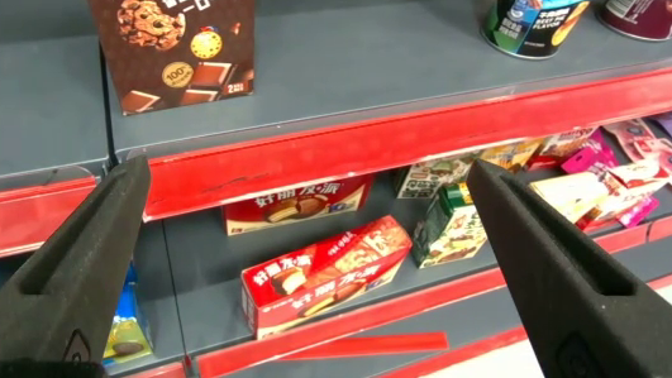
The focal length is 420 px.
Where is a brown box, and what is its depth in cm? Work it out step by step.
Position in the image: (171, 1)
Edge pixels: (99, 35), (253, 35)
Size in the image = 253 − 99 = 154 px
Real size ≈ 9.5 cm
Depth = focal length × real size ÷ size in the image = 420 × 9.5 ÷ 154 = 25.9 cm
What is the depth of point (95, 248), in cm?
8.6
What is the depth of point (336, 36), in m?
0.365
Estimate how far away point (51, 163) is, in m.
0.253
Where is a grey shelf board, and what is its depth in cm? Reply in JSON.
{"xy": [373, 51], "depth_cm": 35.4}
